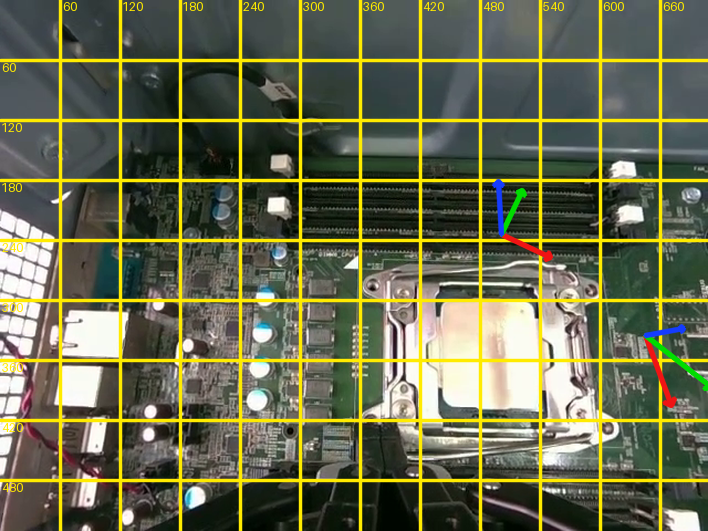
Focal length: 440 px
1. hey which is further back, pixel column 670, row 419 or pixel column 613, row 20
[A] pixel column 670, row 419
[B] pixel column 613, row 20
A
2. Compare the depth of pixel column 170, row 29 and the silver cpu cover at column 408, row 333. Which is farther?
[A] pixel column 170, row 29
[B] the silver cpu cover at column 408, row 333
B
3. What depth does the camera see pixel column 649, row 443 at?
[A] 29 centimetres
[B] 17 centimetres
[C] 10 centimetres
B
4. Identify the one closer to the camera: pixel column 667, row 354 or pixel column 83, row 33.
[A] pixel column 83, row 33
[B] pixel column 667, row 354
A
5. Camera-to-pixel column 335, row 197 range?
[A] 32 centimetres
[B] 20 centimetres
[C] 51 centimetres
B
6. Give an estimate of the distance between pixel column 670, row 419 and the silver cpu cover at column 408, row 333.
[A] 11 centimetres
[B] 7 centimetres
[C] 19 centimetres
A
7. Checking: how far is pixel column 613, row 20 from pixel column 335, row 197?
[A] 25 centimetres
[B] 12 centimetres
B
